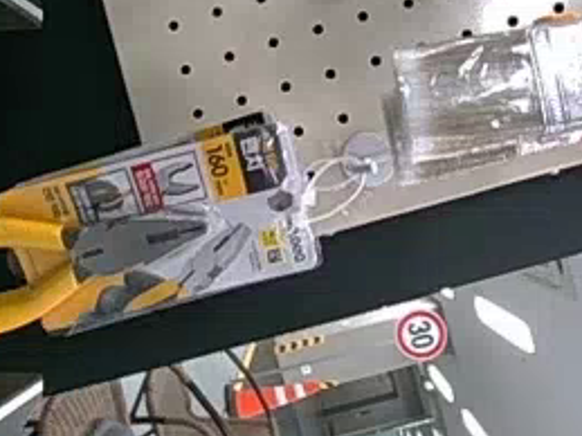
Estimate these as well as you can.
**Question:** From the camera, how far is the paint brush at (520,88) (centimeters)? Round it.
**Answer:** Approximately 21 cm.

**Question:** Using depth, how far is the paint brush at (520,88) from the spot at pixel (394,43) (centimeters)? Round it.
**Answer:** The distance is about 11 cm.

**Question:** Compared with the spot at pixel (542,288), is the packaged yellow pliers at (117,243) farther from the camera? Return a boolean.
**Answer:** false

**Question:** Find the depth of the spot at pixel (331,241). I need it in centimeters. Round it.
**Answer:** Roughly 33 cm.

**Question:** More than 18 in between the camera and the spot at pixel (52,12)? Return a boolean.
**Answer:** false

